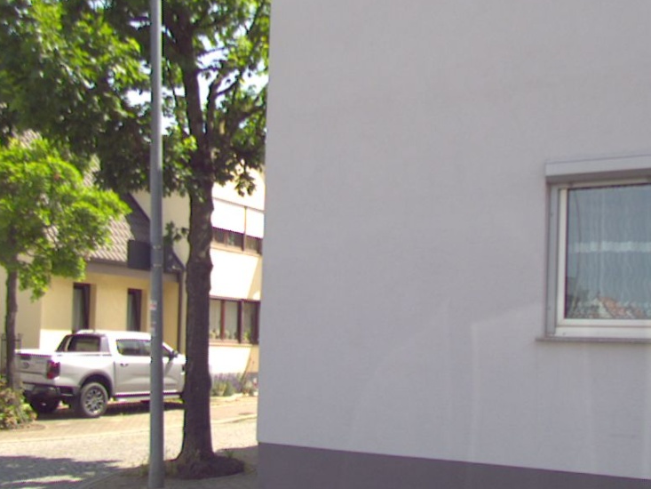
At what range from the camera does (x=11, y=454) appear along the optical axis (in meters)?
11.9

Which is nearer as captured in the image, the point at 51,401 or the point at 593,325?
the point at 593,325

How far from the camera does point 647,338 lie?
5.53 m

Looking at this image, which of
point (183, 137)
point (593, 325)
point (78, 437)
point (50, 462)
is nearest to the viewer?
point (593, 325)

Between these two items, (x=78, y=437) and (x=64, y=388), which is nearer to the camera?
(x=78, y=437)

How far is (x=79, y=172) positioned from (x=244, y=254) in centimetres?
984

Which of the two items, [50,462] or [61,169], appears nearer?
[50,462]

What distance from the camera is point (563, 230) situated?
5949 mm

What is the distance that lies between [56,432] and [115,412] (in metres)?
3.43

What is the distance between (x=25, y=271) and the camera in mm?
18695

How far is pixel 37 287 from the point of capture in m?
18.8

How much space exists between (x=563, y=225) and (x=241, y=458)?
18.0 feet

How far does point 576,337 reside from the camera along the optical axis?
5.74m

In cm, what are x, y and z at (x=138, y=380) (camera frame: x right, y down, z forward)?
(-428, 301, 1999)

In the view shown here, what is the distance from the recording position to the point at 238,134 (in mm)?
11696

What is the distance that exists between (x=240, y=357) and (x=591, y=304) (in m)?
21.0

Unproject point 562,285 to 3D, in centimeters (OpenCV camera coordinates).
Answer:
(157, 27, 589)

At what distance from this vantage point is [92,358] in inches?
748

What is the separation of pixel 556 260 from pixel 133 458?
6.49 meters

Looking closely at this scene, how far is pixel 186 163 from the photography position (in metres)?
10.3

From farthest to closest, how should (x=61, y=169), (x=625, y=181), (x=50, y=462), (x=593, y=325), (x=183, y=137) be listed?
(x=61, y=169) > (x=50, y=462) > (x=183, y=137) > (x=625, y=181) > (x=593, y=325)

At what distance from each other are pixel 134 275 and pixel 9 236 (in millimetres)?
6903

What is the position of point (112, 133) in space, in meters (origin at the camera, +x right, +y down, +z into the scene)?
(-2.68, -1.34, 11.23)
